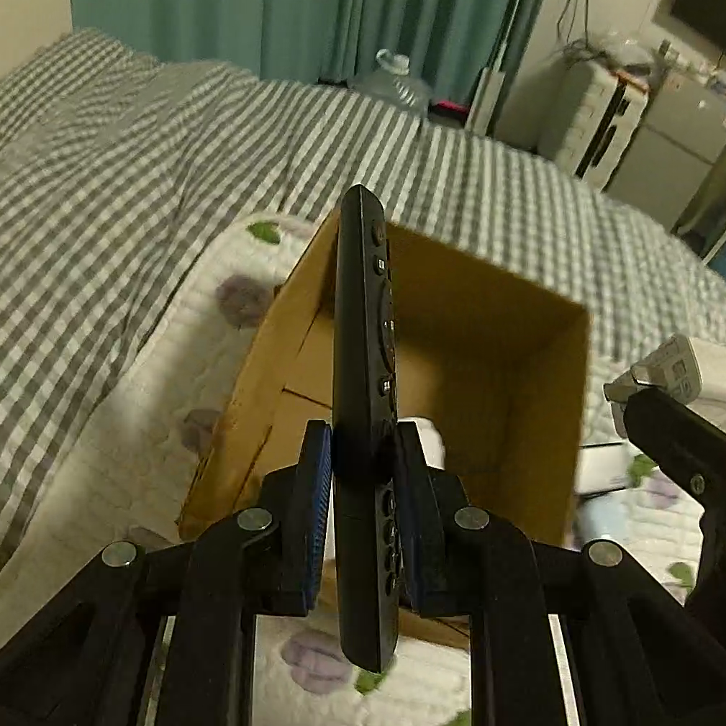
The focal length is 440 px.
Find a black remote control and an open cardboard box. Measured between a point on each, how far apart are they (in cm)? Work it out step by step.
Black remote control: pixel (365, 406), depth ~ 11.2 cm
Open cardboard box: pixel (549, 406), depth ~ 27.0 cm
Offset in the image plane ~ 12.9 cm
Depth offset = 27.0 - 11.2 = 15.8 cm
Straight-line distance = sqrt(offset in the image plane**2 + depth offset**2) = sqrt(12.9**2 + 15.8**2) = 20.4 cm
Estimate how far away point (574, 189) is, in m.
0.500
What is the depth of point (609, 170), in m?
1.575
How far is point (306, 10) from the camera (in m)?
1.502
